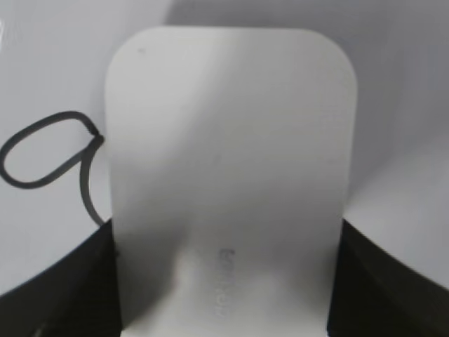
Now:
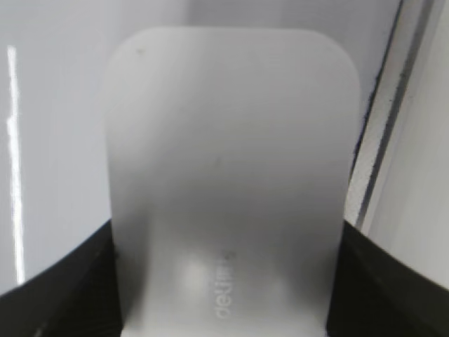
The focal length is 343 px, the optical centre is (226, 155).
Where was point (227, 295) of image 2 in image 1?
moved
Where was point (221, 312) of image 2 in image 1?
moved
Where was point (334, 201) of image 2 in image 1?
moved
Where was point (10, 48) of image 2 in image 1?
out of view
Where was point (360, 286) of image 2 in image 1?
on the gripper
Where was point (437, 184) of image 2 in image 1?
out of view
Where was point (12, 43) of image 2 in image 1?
out of view
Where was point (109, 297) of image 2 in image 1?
on the gripper
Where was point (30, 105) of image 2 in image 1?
out of view
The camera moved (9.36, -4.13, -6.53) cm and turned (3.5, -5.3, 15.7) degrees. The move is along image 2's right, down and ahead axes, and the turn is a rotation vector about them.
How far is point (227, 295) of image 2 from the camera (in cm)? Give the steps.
Match in image 1: it moved, so can't triangulate
Depth by eye ≈ 10.5 cm
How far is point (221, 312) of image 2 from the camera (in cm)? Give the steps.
Match in image 1: it moved, so can't triangulate
Depth by eye ≈ 10.4 cm
